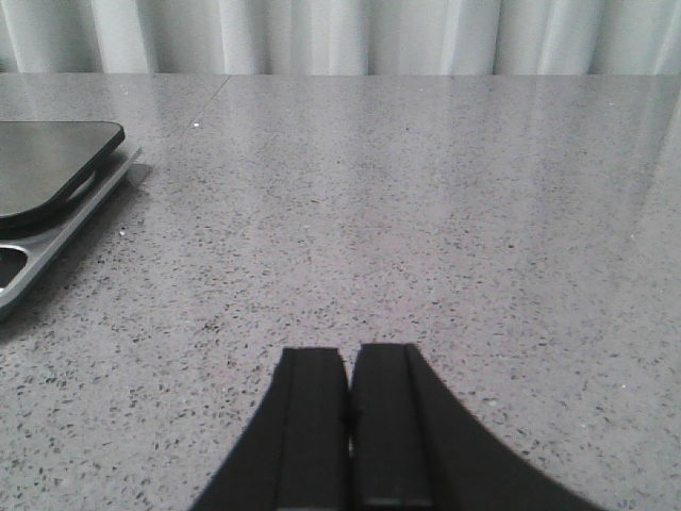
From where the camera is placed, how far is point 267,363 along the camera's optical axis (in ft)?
0.71

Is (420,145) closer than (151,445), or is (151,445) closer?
(151,445)

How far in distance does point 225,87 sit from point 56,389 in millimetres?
460

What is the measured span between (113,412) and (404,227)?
188 mm

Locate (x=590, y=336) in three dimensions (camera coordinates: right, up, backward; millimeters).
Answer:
(111, -41, -231)

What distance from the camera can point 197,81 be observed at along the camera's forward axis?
624 mm

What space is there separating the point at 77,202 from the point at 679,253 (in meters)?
0.33

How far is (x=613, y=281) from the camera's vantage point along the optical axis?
10.51 inches

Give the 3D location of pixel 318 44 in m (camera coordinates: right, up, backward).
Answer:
(-0.023, 0.249, -0.659)

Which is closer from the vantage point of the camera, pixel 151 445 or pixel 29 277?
pixel 151 445

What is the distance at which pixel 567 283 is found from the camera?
26.5 cm

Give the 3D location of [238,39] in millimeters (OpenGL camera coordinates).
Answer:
(-120, 248, -642)

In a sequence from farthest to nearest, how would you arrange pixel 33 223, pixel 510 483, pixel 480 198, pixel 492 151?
1. pixel 492 151
2. pixel 480 198
3. pixel 33 223
4. pixel 510 483

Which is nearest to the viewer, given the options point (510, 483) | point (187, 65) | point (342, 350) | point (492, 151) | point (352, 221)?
point (510, 483)

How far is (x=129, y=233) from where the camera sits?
30.9 cm

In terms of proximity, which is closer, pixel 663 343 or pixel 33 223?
pixel 663 343

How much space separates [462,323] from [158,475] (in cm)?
13.9

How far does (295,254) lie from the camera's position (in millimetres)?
289

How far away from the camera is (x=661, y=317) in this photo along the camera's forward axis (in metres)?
0.24

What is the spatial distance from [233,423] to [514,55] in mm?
629

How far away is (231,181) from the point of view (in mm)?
374

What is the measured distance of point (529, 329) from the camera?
23.5cm
